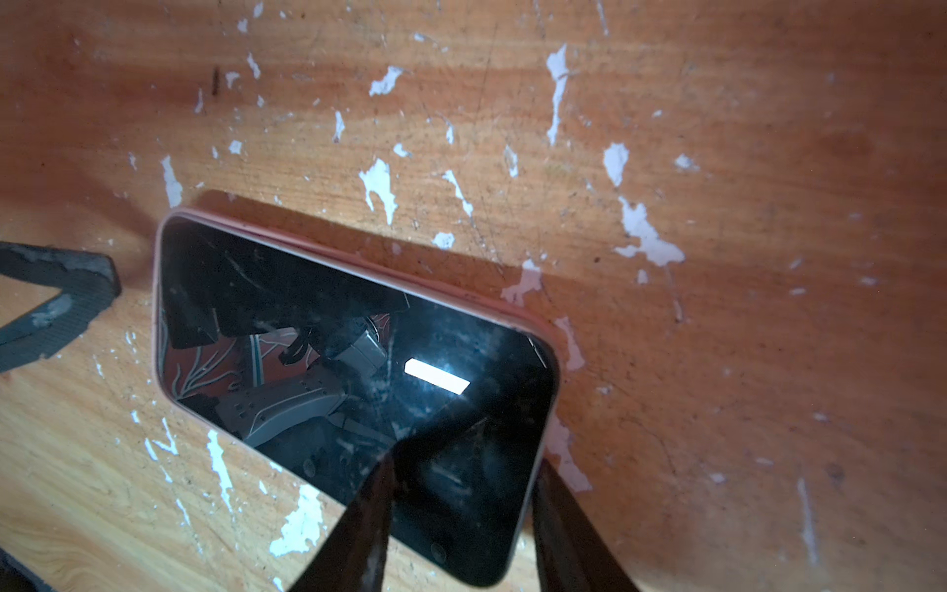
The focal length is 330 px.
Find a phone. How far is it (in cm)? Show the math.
Position in the image: (327, 354)
Opposite edges: (307, 481), (375, 265)
Apparent span = sqrt((375 - 307)**2 + (481 - 265)**2) = 226 px
True span ~ 7.5 cm
Depth = focal length * true span / apparent span = 330 * 7.5 / 226 = 11.0 cm
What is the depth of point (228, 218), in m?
0.128
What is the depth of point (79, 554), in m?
0.182
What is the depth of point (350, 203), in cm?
11.2
